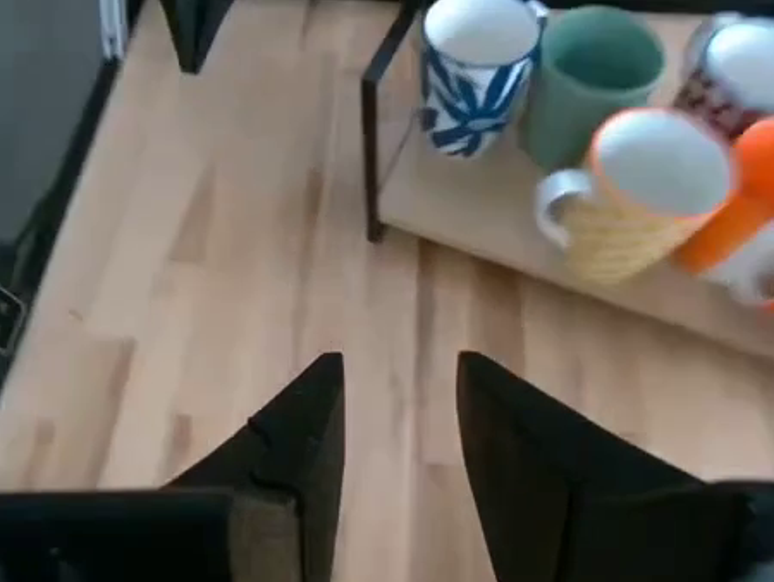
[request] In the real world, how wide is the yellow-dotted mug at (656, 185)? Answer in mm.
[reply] I'd estimate 80 mm.
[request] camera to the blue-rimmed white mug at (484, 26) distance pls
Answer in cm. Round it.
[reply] I'd estimate 40 cm.
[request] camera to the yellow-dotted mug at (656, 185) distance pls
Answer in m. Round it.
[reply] Looks like 0.35 m.
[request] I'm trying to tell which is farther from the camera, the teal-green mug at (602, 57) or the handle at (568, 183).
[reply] That's the teal-green mug.
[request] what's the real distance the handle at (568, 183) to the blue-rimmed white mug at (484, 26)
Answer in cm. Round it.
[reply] They're about 14 cm apart.
